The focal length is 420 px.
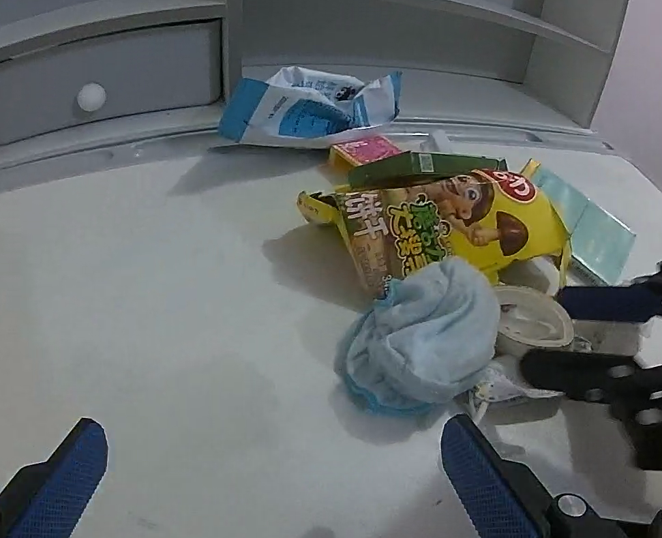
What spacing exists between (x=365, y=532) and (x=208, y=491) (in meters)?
0.060

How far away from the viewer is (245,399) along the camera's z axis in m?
0.162

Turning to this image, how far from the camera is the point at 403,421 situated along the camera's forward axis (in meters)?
0.165

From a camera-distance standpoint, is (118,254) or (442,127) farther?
(442,127)

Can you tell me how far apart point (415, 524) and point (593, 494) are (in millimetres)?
94

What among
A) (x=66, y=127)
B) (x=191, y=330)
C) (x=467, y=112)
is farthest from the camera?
(x=467, y=112)

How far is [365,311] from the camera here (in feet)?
0.672

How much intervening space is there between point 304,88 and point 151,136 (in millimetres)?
138

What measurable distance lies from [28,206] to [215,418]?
0.209 m

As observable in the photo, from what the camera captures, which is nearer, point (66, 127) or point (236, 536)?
point (236, 536)

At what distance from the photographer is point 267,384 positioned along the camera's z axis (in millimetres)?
169

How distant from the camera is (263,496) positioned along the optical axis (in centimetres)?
13.5

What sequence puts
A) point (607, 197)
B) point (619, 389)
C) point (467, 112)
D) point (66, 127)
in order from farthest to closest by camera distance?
point (467, 112) > point (607, 197) > point (66, 127) > point (619, 389)

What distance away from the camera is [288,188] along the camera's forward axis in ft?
0.891

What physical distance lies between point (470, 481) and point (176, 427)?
11.3cm

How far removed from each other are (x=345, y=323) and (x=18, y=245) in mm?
201

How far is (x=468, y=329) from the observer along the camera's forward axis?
0.533 ft

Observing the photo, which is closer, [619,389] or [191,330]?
[619,389]

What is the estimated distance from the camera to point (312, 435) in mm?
155

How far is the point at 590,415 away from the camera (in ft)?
0.581

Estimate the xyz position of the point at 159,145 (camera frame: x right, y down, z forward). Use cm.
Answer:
(-13.1, -9.9, 29.8)

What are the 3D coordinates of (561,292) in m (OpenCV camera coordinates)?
(0.123, 0.010, 0.198)

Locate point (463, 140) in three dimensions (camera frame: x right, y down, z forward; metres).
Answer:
(0.126, -0.120, 0.367)
